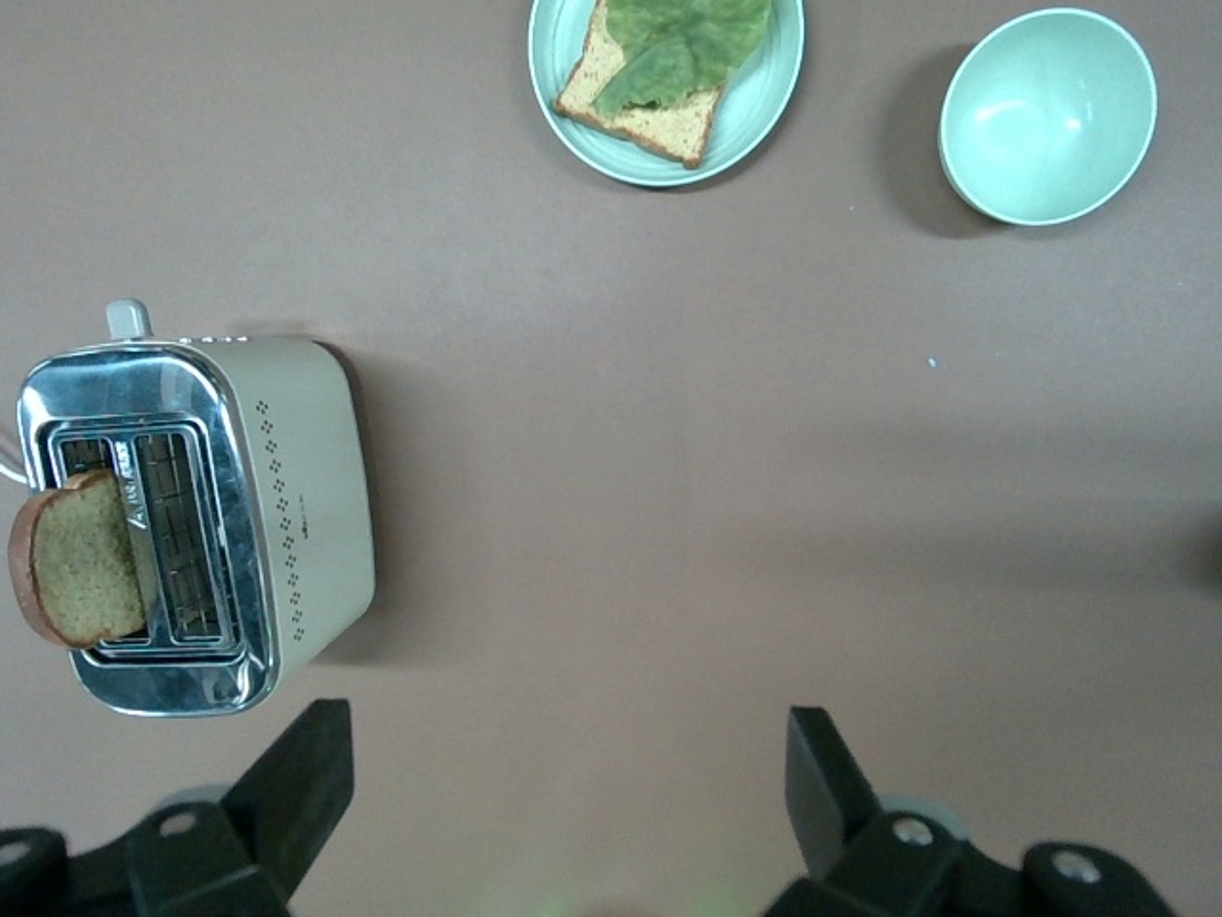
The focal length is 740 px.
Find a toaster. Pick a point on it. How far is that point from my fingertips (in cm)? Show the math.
Where the fingertips would meet: at (570, 746), depth ≈ 16.4 cm
Toaster: at (226, 438), depth ≈ 45.7 cm
Forward = object depth − fingertip depth = 45.7 − 16.4 = 29.3 cm
Right of the fingertips ≈ -23.2 cm
Down from the fingertips ≈ -8.0 cm
Straight-line distance = √(forward² + right² + down²) = √(29.3² + (-23.2)² + (-8.0)²) = 38.2 cm
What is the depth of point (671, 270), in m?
0.582
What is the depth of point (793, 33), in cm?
52.8
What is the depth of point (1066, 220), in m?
0.546
